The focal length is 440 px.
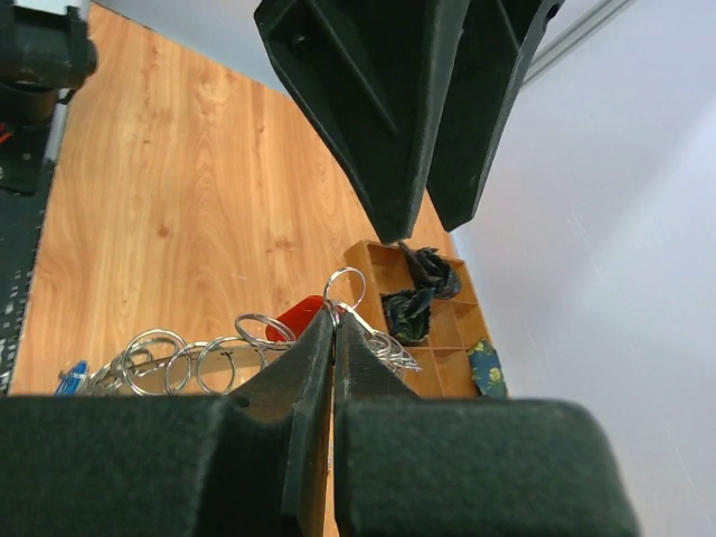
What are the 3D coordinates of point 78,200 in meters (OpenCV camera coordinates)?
(-0.297, -0.070, 0.465)

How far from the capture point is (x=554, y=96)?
840 mm

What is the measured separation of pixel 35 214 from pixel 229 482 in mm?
506

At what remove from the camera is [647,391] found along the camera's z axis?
0.633 m

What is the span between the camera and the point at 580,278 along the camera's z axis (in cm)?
73.9

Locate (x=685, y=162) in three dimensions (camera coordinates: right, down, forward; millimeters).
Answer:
(501, -156, 652)

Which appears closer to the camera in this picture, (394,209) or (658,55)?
(394,209)

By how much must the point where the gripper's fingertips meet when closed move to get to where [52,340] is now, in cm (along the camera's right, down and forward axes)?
(-27.0, 4.9, 24.4)

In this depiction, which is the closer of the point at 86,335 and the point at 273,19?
the point at 273,19

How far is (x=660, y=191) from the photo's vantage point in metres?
0.670

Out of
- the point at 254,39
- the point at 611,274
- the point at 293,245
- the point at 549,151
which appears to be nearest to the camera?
the point at 293,245

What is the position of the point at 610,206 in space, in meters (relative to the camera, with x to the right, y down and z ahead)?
(0.429, -0.099, 0.724)

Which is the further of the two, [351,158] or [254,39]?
[254,39]

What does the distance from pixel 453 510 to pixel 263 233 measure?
0.600 meters

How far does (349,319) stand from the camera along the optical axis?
5.32 inches

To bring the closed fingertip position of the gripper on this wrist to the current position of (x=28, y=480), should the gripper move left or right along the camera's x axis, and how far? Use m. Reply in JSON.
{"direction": "left", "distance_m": 0.016}

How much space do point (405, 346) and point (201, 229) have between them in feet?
1.043

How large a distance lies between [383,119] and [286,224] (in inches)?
20.72

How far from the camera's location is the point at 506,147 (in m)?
0.904

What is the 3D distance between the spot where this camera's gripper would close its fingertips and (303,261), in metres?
0.493

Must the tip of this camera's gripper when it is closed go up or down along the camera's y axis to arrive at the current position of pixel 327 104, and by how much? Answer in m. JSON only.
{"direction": "up", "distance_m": 0.073}

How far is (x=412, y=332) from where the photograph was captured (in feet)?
2.034

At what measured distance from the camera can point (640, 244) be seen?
67.8cm

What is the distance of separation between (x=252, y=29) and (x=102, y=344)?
1.894 ft

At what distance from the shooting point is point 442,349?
2.230ft

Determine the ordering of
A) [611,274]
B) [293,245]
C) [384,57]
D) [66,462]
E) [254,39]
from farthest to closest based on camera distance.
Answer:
[254,39], [611,274], [293,245], [384,57], [66,462]

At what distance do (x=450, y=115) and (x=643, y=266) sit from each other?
65.5cm
